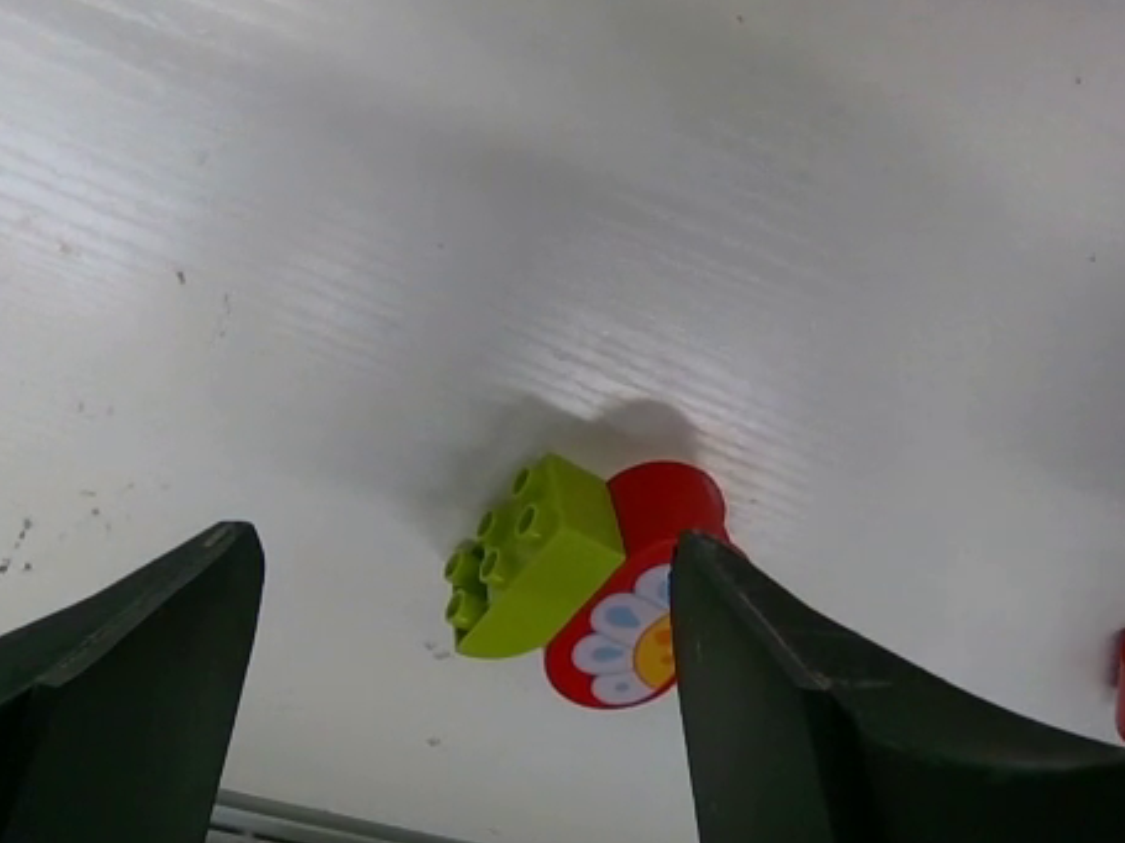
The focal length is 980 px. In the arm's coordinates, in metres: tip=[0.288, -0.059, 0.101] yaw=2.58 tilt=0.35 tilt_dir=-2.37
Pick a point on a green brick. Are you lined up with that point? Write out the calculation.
Green brick: at (550, 547)
Where the gripper would land: (435, 310)
Offset right in the image ≈ 0.025 m
Offset up in the image ≈ -0.048 m
Image right, in the arm's axes = (cos(yaw), sin(yaw)) = (cos(2.58), sin(2.58)) = (-0.846, 0.533)
Image up, in the arm's axes = (-sin(yaw), cos(yaw)) = (-0.533, -0.846)
Move = offset right × image right + offset up × image up = 0.025 × (-0.846, 0.533) + (-0.048) × (-0.533, -0.846) = (0.004, 0.054) m
Goal = tip + move = (0.288, -0.059) + (0.004, 0.054) = (0.292, -0.005) m
Distance to move = √(0.004² + 0.054²) = 0.054 m
Lined up (within 0.02 m)? 0.054 ≥ 0.02, so no
